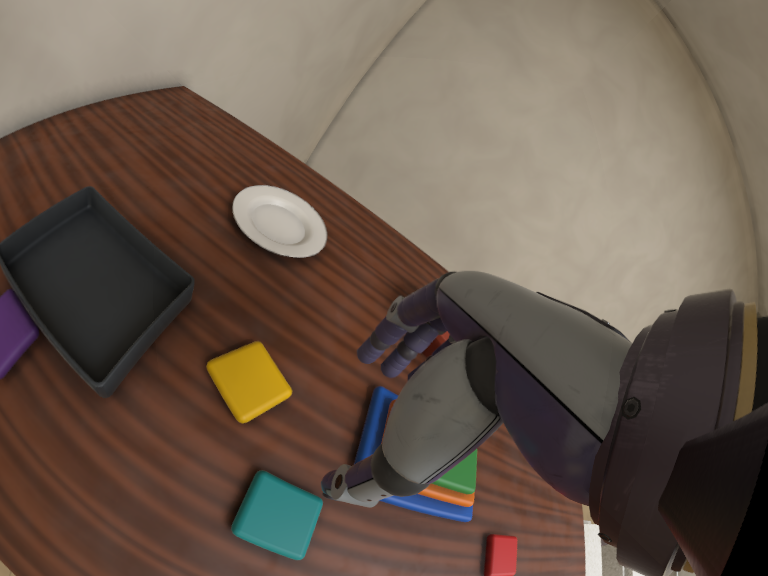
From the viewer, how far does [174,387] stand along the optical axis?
0.601 ft

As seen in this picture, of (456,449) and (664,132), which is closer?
(456,449)

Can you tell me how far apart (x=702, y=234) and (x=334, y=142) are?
3.279 m

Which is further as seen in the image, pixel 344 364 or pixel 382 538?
pixel 344 364

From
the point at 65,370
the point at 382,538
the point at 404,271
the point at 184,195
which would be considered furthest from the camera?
the point at 404,271

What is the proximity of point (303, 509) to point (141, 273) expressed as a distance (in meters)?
0.250

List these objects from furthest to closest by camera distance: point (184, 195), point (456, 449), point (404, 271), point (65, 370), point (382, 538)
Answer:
1. point (404, 271)
2. point (184, 195)
3. point (382, 538)
4. point (65, 370)
5. point (456, 449)

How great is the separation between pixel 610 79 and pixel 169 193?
2330 millimetres

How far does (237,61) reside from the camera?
55.1cm

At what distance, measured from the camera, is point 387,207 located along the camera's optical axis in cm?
207.4

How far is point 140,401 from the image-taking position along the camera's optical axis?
15.7 cm

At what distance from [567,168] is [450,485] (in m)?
2.086

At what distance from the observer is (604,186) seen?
1.608 m

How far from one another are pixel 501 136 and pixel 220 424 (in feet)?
6.568

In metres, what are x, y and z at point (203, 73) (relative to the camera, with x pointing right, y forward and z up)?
(-0.434, 0.478, 0.515)

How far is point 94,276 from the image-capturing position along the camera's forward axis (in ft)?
0.569

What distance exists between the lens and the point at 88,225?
0.613 ft

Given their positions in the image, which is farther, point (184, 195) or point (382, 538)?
point (184, 195)

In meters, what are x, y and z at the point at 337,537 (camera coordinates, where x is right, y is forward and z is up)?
(-0.039, 0.181, -0.208)

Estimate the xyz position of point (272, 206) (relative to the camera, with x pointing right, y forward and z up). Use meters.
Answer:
(-0.159, 0.387, 0.116)

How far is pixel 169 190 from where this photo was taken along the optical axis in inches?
11.33

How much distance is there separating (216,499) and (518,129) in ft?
6.844

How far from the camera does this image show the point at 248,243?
1.070ft
